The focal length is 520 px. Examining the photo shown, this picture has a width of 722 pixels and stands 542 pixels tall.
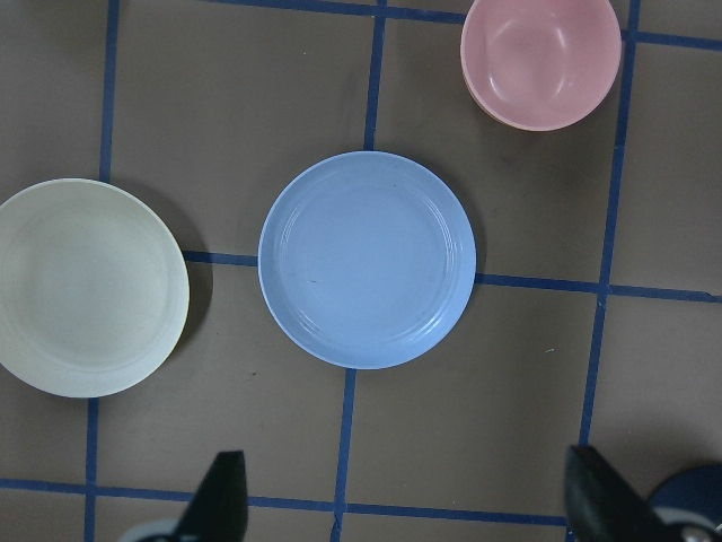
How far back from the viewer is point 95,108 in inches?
19.23

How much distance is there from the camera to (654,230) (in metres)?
0.512

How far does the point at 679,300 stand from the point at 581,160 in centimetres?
17.1

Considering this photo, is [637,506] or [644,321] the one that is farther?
[644,321]

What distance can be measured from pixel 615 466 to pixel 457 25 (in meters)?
0.462

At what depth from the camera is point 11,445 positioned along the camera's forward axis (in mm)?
515

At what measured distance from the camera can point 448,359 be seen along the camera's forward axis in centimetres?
51.8

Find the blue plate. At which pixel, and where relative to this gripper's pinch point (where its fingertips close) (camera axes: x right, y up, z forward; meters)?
(368,258), offset (-0.007, 0.070, 0.343)

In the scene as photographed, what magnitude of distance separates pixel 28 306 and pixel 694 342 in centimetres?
64.9

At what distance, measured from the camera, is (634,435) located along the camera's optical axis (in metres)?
0.530

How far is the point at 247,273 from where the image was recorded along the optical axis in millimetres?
506

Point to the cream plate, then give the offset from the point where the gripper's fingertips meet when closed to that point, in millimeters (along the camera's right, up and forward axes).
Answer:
(86, 288), offset (-274, 41, 336)

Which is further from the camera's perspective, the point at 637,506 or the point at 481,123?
the point at 481,123

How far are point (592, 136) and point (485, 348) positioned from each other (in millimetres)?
229

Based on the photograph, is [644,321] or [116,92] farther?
[644,321]

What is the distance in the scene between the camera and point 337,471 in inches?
20.66

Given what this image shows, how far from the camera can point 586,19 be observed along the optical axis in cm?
45.8

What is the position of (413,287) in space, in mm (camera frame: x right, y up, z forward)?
(48, -16, 506)

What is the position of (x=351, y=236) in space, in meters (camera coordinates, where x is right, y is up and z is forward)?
(-0.011, 0.033, 0.500)
